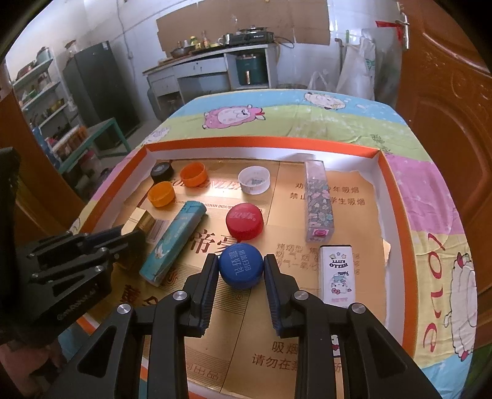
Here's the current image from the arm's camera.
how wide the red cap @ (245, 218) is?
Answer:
28 millimeters.
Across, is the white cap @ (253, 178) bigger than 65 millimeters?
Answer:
No.
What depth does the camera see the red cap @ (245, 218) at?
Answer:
146 millimeters.
